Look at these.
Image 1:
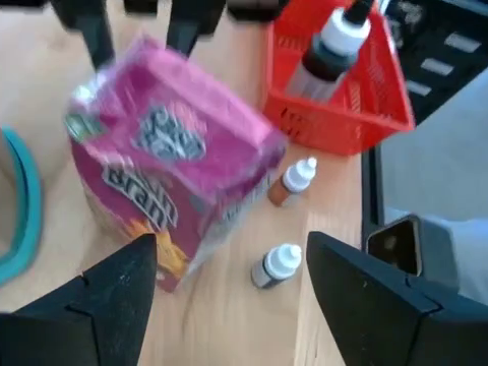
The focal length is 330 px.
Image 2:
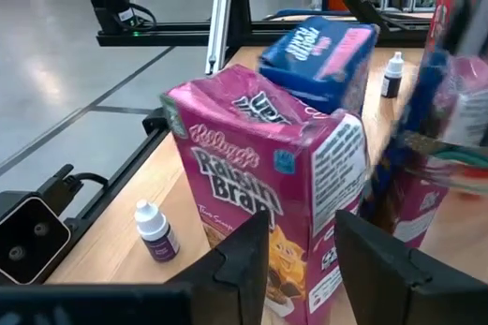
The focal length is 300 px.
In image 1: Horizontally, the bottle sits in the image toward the right.
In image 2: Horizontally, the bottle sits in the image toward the left.
